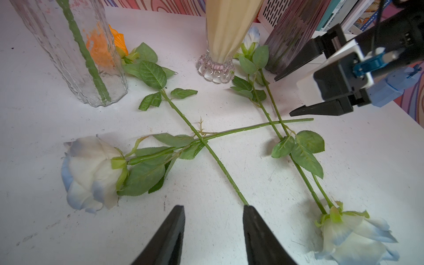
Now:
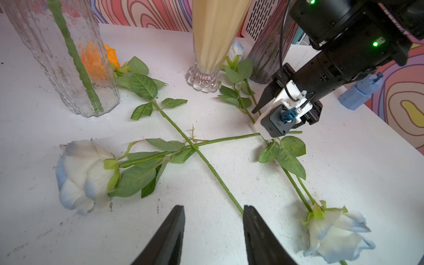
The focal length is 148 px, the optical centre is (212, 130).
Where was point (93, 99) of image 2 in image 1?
[100, 88]
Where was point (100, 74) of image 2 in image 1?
[107, 62]
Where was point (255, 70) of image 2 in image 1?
[272, 60]
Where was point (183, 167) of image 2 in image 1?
[192, 163]
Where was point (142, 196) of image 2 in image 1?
[149, 192]
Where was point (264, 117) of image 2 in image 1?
moved
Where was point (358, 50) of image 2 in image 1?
moved
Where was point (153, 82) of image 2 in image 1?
[162, 71]
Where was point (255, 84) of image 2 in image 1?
[271, 75]
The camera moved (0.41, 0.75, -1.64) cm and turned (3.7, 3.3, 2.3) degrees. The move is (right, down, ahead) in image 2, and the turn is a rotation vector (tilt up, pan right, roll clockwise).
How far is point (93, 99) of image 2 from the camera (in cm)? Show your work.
Match in image 1: (100, 88)
Lens distortion: small
Without the rotation = (100, 88) rotated by (-3.7, -3.3, -2.3) degrees = (86, 101)
Shift in x = 86 - 93 = -7 px, too small to triangulate
Estimated depth ≈ 22.3 cm
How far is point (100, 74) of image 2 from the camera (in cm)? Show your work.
Match in image 1: (107, 62)
Lens distortion: small
Without the rotation = (107, 62) rotated by (-3.7, -3.3, -2.3) degrees = (94, 75)
Shift in x = 94 - 100 = -6 px, too small to triangulate
Estimated depth ≈ 21.4 cm
